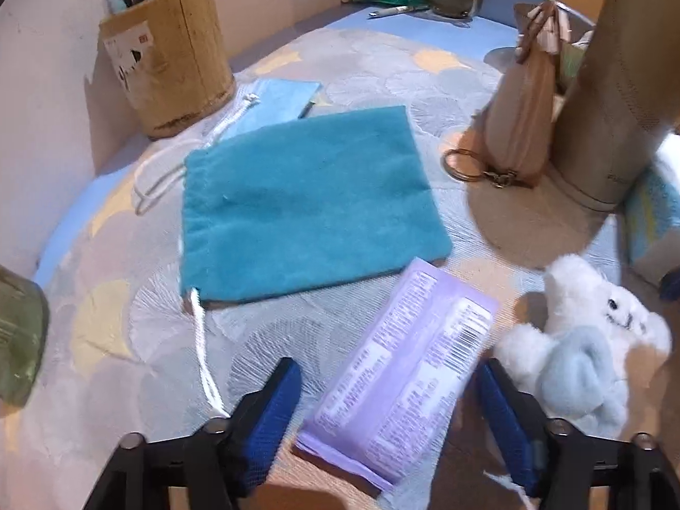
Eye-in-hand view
In a coordinate system for this image where y increases upward, would the purple wipes pack get a lower y value than the teal drawstring pouch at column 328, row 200? yes
If the purple wipes pack and the teal drawstring pouch were slid sideways until both sat on one line of sight from the camera, which would block the view of the other, the purple wipes pack or the teal drawstring pouch? the purple wipes pack
If the wrist rolled 180 degrees so the camera is upside down, would the teal drawstring pouch show up to the left or right of the tan handbag? right
Sorting the purple wipes pack and the teal drawstring pouch by pixel row counted from the top, smallest first, which ends up first in the list: the teal drawstring pouch or the purple wipes pack? the teal drawstring pouch
If the photo were cut vertically halfway between the teal drawstring pouch and the tan handbag, would the teal drawstring pouch be on the left or right piece? left
Towing the teal drawstring pouch and the purple wipes pack away from the lens together, is the purple wipes pack the trailing one? yes
